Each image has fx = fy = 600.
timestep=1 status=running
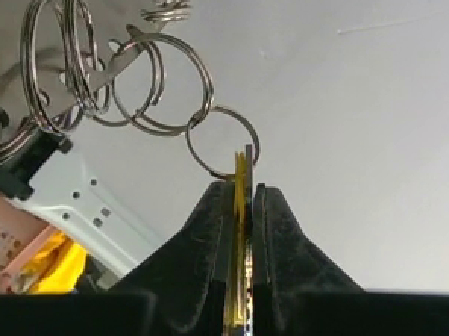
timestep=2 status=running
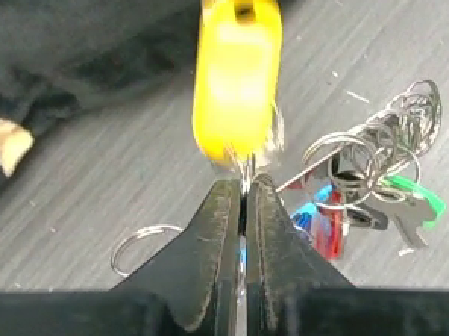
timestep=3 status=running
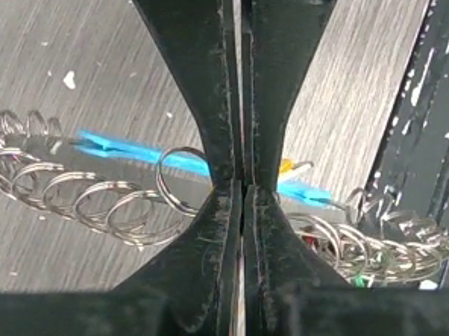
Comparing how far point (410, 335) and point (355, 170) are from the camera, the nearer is point (410, 335).
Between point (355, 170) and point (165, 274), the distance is 29.4 cm.
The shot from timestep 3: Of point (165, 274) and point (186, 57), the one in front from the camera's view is point (165, 274).
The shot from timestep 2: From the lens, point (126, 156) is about 43.7 cm away.
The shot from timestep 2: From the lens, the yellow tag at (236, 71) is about 15.0 cm away.
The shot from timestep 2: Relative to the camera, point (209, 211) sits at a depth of 12.0 cm.
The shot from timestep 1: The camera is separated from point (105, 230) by 49.5 cm.
